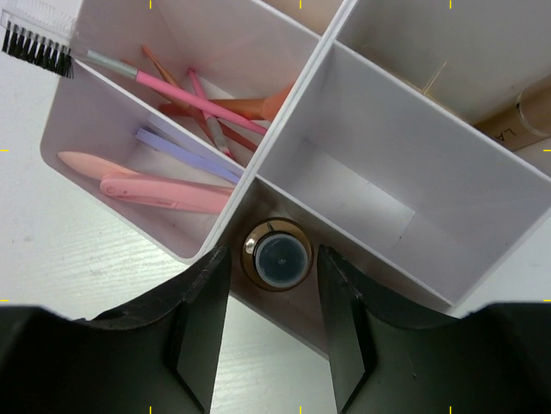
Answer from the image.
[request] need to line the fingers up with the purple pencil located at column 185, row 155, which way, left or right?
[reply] left
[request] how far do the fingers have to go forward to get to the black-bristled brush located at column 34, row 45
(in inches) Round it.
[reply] about 2 inches
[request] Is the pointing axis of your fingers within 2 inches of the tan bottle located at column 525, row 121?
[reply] no
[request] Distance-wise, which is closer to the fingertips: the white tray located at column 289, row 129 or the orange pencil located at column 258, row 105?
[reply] the white tray
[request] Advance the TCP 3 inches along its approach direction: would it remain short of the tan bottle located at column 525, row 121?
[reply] no
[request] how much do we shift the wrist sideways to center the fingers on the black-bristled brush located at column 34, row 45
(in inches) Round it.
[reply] left by 4 inches
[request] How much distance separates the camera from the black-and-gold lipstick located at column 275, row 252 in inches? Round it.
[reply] about 5 inches
